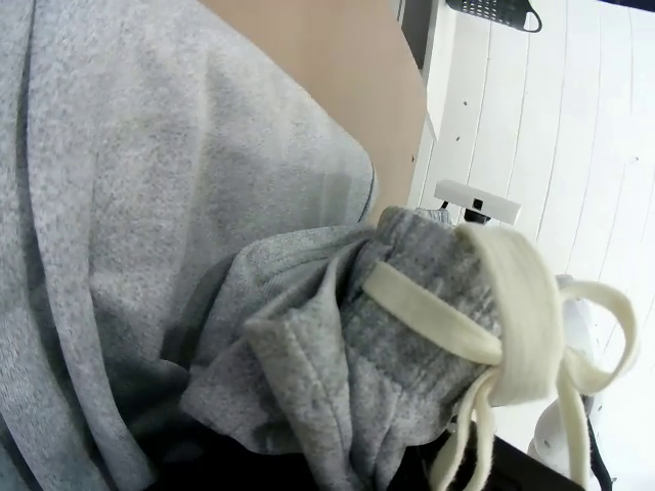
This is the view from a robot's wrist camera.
What depth would a depth sensor at the camera report for pixel 582,97?
About 1.24 m.
Tell me how far it is between pixel 538,124 and pixel 476,173.
About 0.36 m.
Can you measure pixel 582,97 to pixel 624,191?
About 0.46 m.
Please report the distance between the lens and pixel 517,115.
About 1.35 m.
Give me the range from the camera to pixel 624,191.
About 1.27 m.
how far away is pixel 476,173 from the camera in this shot
About 1.45 m.
What's the range from the camera to pixel 226,151?
About 0.13 m.
